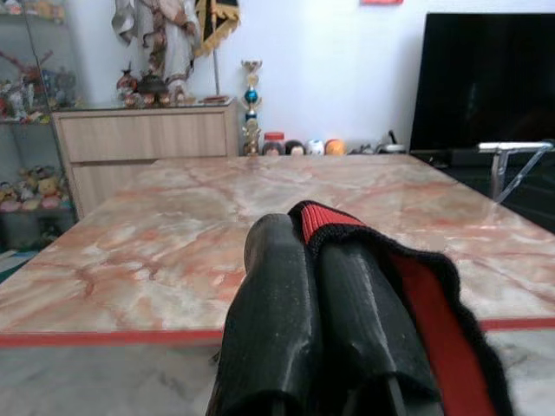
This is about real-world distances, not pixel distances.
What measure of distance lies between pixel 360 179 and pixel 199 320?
0.623 metres

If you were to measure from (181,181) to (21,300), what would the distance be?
1.676 ft

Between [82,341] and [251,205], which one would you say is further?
[251,205]

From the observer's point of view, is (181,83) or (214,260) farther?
(181,83)

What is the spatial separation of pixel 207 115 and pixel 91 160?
1.383 ft

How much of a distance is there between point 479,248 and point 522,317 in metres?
0.171

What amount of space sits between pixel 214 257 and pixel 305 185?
1.314 ft

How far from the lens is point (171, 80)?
1.364 m

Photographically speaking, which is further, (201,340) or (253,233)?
(201,340)

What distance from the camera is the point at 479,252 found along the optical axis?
535 mm

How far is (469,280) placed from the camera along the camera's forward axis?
1.524ft

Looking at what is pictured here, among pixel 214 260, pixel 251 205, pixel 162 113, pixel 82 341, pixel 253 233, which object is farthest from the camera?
pixel 162 113

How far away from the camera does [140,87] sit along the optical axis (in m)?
1.191

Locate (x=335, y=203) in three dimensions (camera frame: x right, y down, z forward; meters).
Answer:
(0.115, -0.009, 0.746)

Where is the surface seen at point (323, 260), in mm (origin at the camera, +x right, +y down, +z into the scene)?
(9, 10, 70)

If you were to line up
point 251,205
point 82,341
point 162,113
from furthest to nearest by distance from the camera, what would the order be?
1. point 162,113
2. point 251,205
3. point 82,341

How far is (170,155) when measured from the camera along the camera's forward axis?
118.2 centimetres

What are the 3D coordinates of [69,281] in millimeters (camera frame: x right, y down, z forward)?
(-286, 100, 475)

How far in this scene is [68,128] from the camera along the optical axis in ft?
3.694

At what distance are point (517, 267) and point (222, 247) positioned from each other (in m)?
0.431

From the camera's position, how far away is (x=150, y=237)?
599mm

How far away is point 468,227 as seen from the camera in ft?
2.037

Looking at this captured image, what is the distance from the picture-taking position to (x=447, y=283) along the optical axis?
2.93 inches
